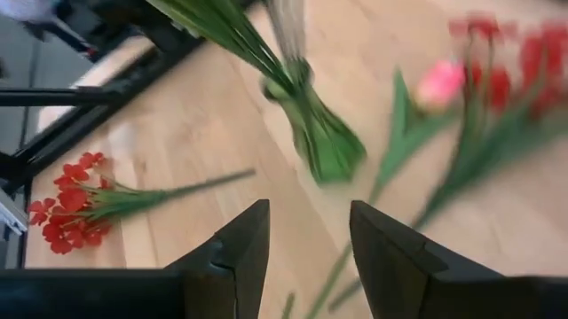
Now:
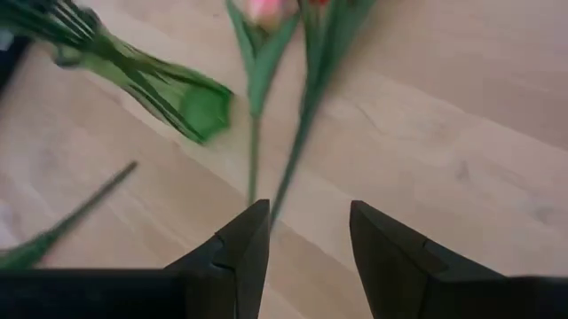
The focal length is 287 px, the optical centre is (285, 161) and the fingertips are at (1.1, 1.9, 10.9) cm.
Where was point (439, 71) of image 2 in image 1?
out of view
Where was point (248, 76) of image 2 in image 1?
[388, 145]
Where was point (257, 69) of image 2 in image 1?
[401, 144]
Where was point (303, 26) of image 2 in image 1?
[461, 122]
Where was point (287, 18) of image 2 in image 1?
[450, 110]
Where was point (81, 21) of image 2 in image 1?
[296, 68]
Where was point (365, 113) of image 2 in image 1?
[494, 233]
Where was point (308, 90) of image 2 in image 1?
[443, 185]
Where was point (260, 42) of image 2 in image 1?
[414, 121]
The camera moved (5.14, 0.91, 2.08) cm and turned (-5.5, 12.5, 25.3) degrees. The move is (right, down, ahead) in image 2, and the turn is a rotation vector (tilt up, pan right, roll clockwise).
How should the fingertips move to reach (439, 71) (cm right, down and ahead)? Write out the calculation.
In image 1: out of view, so can't triangulate
Depth ≈ 22.1 cm
Right of the camera ≈ 12.0 cm
Down from the camera ≈ -7.0 cm
From the fingertips = (right, down, depth) − fingertips = (12.0, -7.0, 22.1) − (1.1, 1.9, 10.9) = (10.9, -8.9, 11.2) cm
Would the fingertips close on that exact spot? no
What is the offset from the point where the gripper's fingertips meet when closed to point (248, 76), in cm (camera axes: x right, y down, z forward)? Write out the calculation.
In image 1: (388, 145)
Lens distortion: small
Corrected for the turn = (388, 145) rotated by (5.5, -12.5, -25.3) degrees = (303, 91)
Parallax in x = 303 − 248 = 55 px
Pixels from centre = 303 − 285 = 18 px
Depth = (focal length × move right − pixels from centre × move ahead) ÷ parallax = (287 × 5.14 − 18 × 2.08) ÷ 55 = (1475.18 − 37.44) ÷ 55 = 1437.74 ÷ 55 = 26.1 cm
Right of the camera = (x − centre x) × depth ÷ focal length = (248 − 285) × 26.1 ÷ 287 = -3.4 cm
Down from the camera = (y − centre y) × depth ÷ focal length = (76 − 161) × 26.1 ÷ 287 = -7.7 cm
From the fingertips = (right, down, depth) − fingertips = (-3.4, -7.7, 26.1) − (1.1, 1.9, 10.9) = (-4.5, -9.6, 15.2) cm
Would the fingertips close on that exact spot? no
